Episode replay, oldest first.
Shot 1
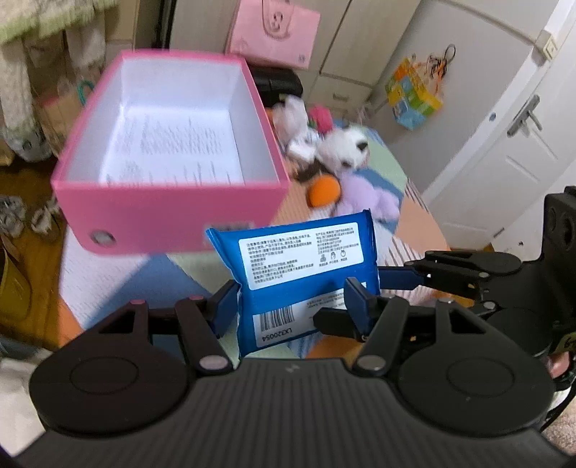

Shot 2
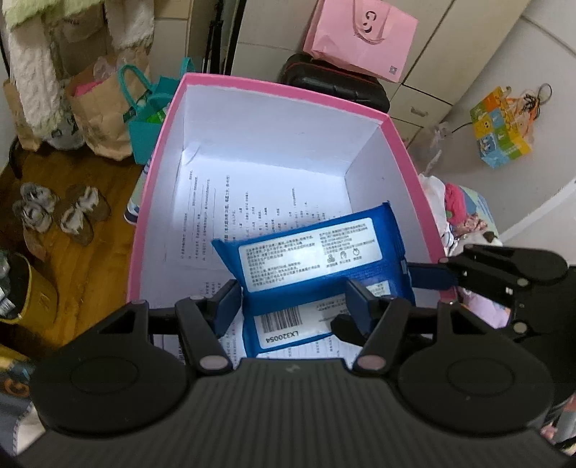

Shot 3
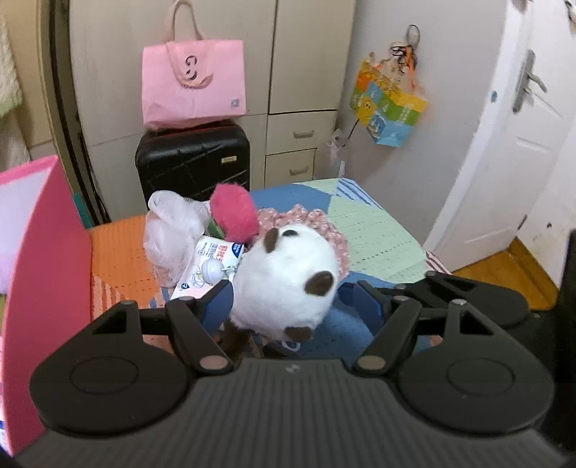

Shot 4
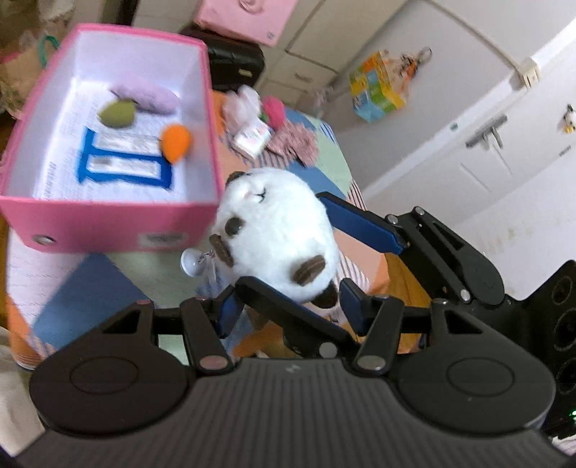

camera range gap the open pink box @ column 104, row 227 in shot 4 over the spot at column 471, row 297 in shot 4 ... 5.1 cm
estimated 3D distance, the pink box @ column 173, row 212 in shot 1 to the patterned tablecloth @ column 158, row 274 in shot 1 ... 8.0 cm
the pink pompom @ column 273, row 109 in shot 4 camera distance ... 42.5 cm
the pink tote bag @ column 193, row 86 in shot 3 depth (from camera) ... 66.4 cm
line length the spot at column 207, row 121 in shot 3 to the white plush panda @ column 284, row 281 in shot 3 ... 71.5 cm
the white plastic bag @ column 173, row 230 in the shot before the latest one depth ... 19.3 cm
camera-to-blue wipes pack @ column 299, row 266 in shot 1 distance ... 15.7 cm
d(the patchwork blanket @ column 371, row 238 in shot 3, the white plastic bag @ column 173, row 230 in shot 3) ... 20.3 cm
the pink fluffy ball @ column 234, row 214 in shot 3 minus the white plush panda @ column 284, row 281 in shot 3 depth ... 7.3 cm
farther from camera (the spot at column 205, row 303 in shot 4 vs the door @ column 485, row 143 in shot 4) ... the door @ column 485, row 143 in shot 4
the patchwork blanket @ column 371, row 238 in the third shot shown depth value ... 28.7 cm
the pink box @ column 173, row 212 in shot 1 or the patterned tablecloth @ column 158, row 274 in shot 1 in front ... the pink box
